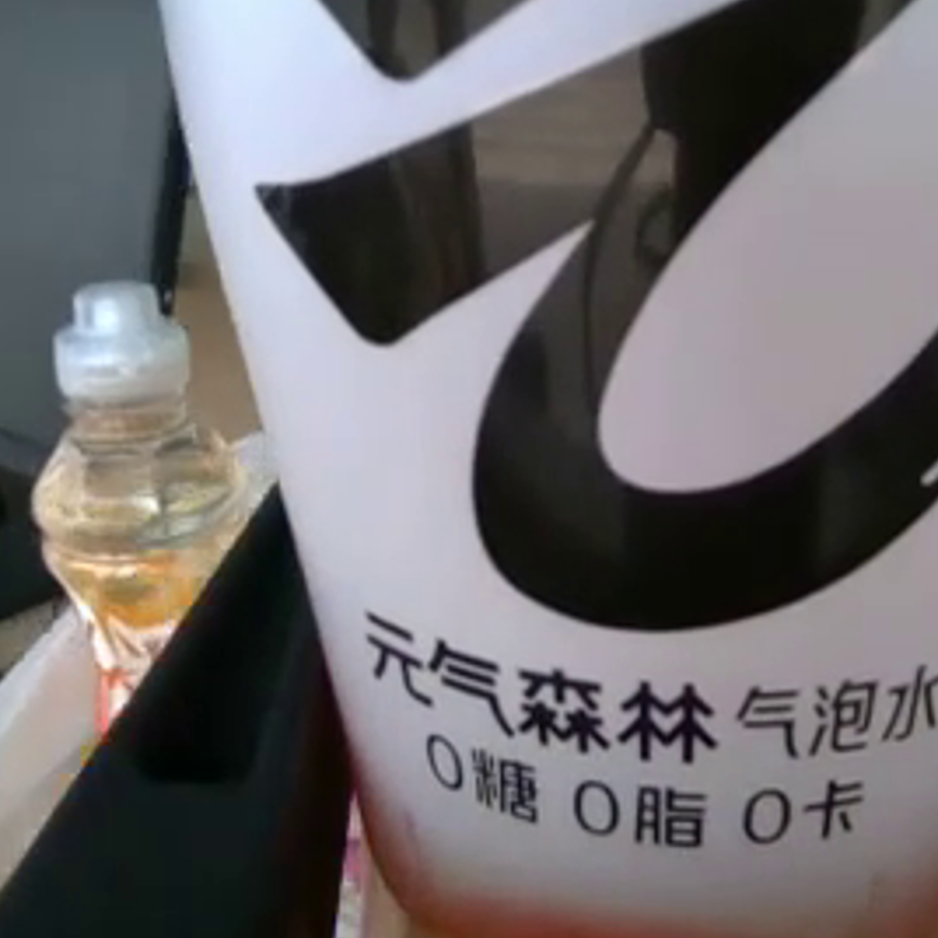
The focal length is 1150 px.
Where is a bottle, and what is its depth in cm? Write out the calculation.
Pixel: (138, 495)
Edge pixels: (39, 525), (235, 462)
Size in pixels = sqrt((235 - 39)**2 + (525 - 462)**2) = 206 px
True size ~ 5.9 cm
Distance from the camera = focal length * true size / size in pixels = 1150 * 5.9 / 206 = 32.9 cm
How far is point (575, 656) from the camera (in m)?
0.071
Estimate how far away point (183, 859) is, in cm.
7.3
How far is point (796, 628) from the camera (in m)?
0.069
